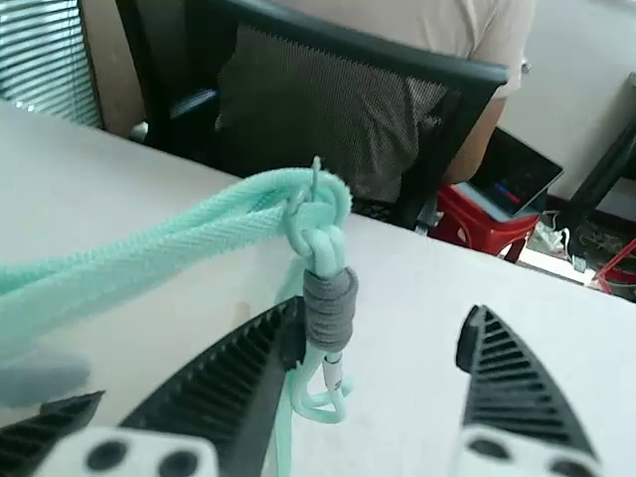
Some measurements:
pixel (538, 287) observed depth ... 20 inches
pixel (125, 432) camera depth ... 3 inches
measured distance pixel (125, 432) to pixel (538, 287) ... 20 inches
